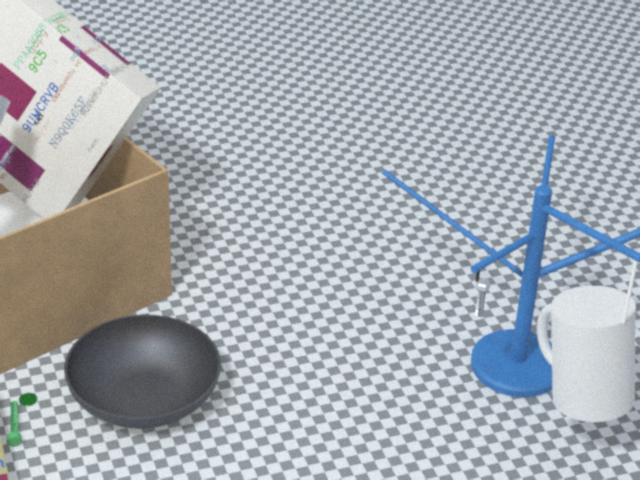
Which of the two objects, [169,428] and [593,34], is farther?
[593,34]

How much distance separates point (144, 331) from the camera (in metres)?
1.629

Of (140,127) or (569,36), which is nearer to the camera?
(140,127)

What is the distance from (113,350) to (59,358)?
61 mm

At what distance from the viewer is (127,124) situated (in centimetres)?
162.0

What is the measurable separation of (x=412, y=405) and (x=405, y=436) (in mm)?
47

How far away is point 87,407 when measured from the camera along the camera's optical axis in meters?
1.514

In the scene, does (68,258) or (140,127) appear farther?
(140,127)

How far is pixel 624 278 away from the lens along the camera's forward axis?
1776mm

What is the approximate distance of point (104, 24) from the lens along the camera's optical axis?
7.241 feet

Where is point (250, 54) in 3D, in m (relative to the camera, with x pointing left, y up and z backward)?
(0.098, 0.261, -2.154)

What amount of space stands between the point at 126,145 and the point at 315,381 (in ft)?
1.079

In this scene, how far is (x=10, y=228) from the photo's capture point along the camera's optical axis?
5.525ft

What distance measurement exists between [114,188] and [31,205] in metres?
0.106

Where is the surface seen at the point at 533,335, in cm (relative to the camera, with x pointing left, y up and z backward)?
(-23.2, -10.4, -166.7)

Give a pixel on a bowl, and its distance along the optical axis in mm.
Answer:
[142, 370], 1614 mm

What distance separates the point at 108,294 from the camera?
5.426 ft

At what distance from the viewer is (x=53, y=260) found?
1575 mm
